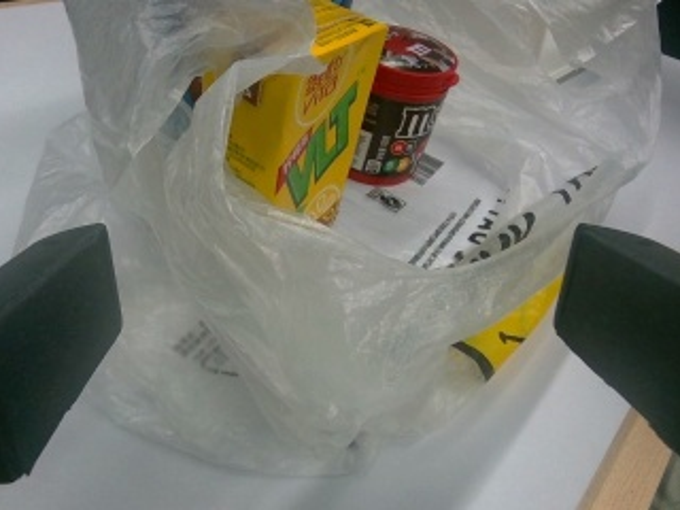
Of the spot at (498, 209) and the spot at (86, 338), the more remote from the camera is the spot at (498, 209).
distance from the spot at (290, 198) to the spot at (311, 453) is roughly 10.2 cm
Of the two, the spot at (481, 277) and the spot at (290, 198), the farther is the spot at (290, 198).
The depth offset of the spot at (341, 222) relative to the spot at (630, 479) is 6.8 cm.
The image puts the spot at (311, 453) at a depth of 17.0 cm.
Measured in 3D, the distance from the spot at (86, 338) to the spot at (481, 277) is 12.2 cm.
